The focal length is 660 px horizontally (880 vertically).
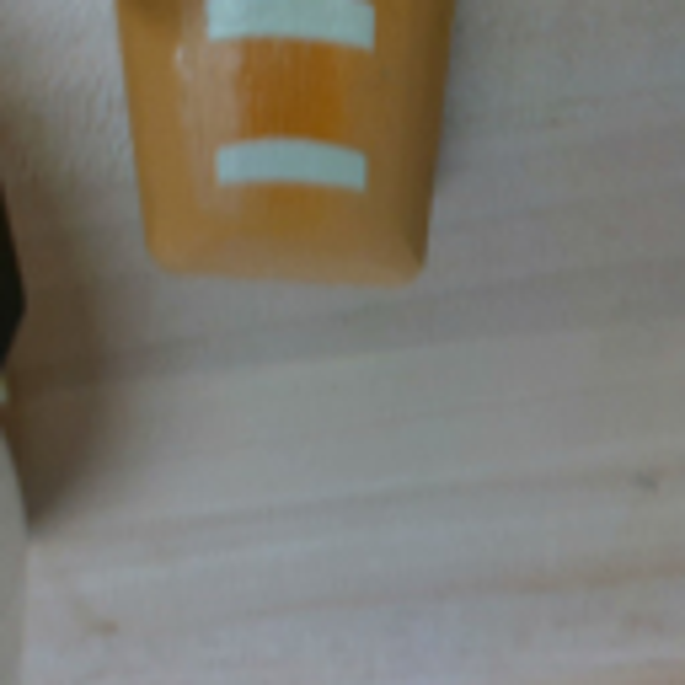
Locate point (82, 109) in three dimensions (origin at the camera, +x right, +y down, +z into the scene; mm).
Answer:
(-44, -29, 113)

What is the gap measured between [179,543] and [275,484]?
0.105 feet

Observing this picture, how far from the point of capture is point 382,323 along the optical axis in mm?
138

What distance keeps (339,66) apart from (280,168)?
12 mm

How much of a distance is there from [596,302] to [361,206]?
66 millimetres

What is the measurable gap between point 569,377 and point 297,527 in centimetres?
7.4

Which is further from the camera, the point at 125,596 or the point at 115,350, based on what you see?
the point at 125,596

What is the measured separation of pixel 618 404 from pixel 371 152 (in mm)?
89

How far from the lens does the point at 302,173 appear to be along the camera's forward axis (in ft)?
0.287

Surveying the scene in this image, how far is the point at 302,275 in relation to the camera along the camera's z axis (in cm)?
10.5

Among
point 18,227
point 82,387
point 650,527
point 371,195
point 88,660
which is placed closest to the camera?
point 371,195

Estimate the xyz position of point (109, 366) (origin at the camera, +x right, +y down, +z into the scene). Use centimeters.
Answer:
(-5.0, 0.4, 14.3)

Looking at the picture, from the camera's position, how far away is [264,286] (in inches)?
5.22

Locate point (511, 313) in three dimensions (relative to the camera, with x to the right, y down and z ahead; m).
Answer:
(0.035, -0.004, 0.137)

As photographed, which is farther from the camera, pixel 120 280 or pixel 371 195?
pixel 120 280

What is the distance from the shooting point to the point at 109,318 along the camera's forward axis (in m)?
0.136

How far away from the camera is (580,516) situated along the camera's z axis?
0.171 metres

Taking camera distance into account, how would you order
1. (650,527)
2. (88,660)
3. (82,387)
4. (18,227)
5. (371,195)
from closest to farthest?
(371,195), (18,227), (82,387), (650,527), (88,660)

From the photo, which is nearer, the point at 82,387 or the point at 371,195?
the point at 371,195

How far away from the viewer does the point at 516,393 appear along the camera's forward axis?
149mm

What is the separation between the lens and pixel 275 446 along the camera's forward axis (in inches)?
6.19

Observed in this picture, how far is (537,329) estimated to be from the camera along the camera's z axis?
139mm

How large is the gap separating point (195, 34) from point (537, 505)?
12.5 cm
